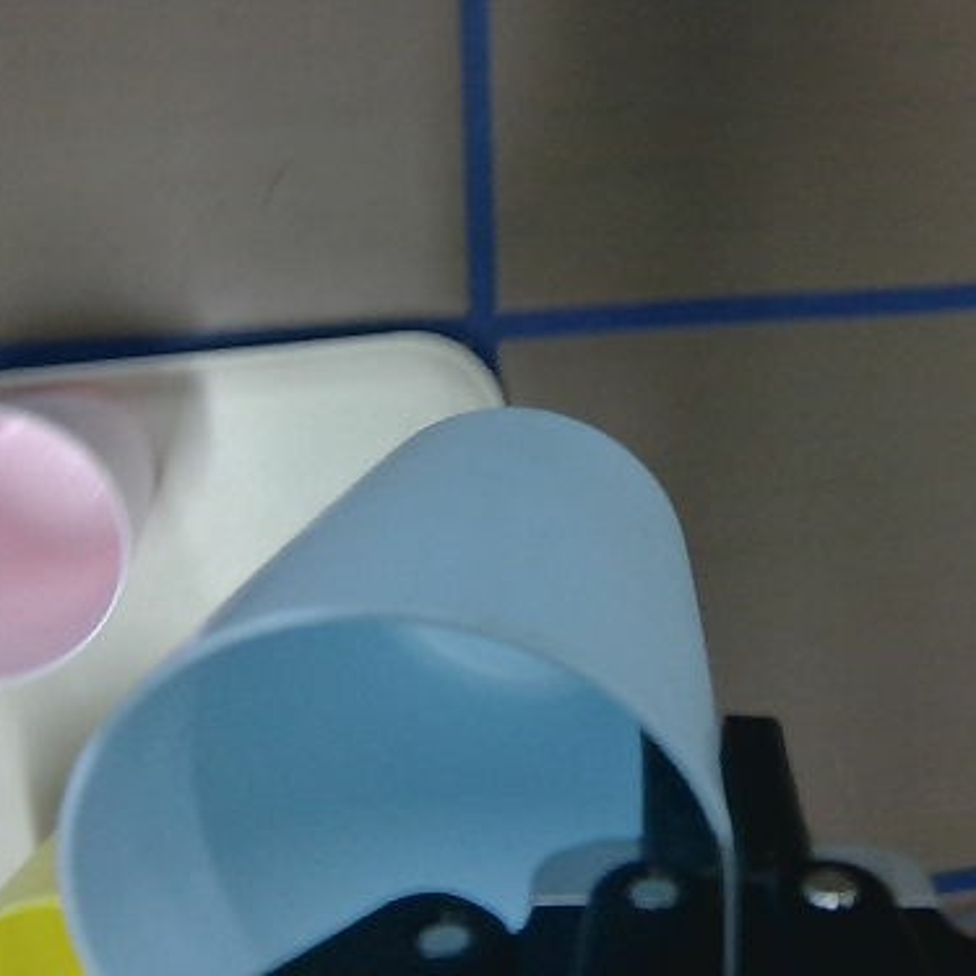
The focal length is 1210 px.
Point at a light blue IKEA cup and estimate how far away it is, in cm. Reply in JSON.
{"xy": [415, 709], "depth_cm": 18.6}
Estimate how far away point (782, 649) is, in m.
0.468
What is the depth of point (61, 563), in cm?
39.3
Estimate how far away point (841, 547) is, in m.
0.464
